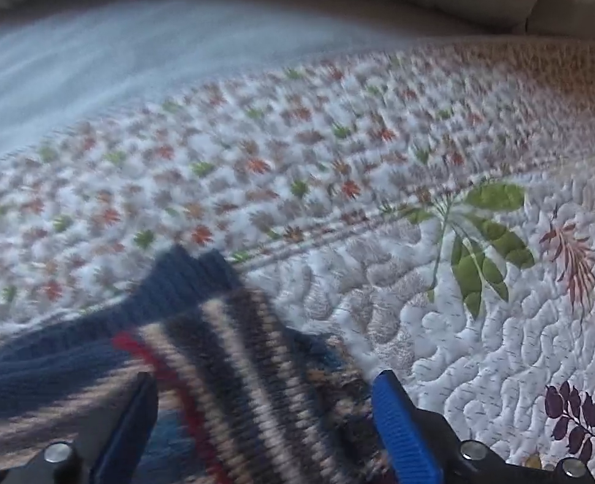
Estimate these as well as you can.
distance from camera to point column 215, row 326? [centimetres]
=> 19.4
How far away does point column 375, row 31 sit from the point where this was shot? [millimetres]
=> 328
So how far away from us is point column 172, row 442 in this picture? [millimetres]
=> 160
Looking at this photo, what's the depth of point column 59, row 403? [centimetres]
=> 15.8
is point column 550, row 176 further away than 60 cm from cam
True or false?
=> false
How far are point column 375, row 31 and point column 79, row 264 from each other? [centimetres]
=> 33.3
